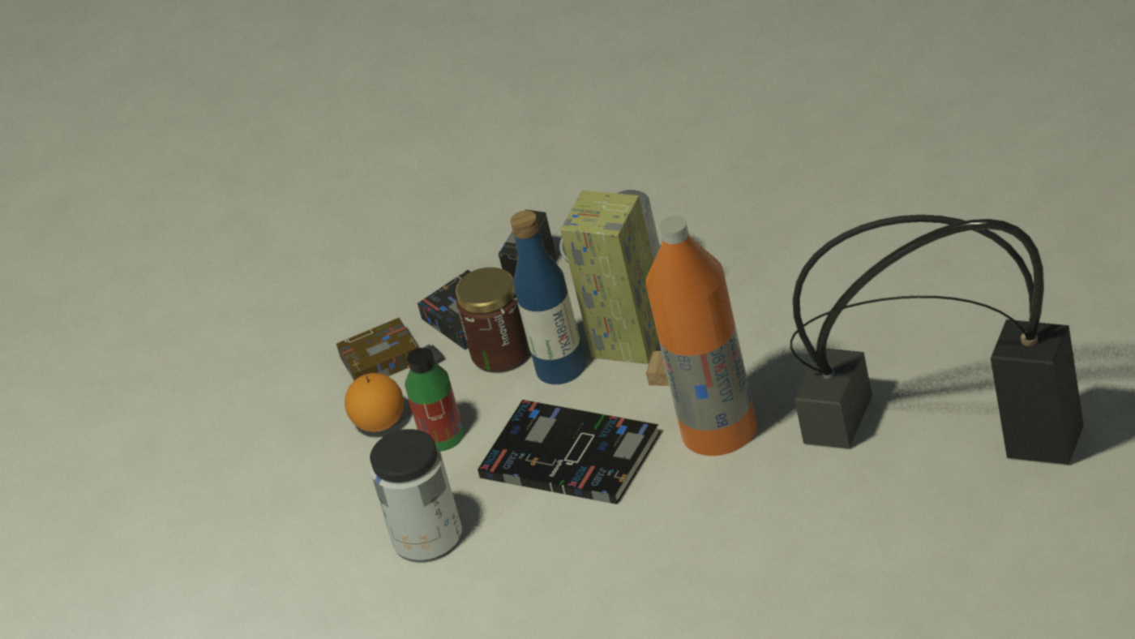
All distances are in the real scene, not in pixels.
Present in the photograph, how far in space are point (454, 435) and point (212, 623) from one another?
0.367 metres

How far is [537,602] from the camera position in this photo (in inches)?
185.96

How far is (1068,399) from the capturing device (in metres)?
4.701

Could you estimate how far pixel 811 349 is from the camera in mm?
4769

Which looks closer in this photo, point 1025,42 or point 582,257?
point 582,257

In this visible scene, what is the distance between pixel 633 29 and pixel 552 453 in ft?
2.651

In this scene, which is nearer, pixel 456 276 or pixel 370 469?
pixel 370 469

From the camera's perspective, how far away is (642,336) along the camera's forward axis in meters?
4.963

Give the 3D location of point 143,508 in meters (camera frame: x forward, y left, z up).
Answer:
(4.966, 0.495, -0.220)

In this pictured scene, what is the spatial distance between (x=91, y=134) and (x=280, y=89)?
25.4 centimetres

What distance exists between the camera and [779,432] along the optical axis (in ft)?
15.940

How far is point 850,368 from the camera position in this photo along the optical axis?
4810 millimetres

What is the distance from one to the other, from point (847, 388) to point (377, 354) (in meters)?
0.605

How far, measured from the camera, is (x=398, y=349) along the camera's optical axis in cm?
505.5

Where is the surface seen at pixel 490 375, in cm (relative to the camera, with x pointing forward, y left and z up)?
(502.9, 9.2, -6.6)

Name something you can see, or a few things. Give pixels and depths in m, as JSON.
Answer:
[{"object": "bottle", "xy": [545, 306], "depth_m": 4.914}, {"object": "jar", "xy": [414, 495], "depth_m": 4.738}]

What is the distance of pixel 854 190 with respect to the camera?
5157 millimetres

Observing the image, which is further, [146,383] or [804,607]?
[146,383]
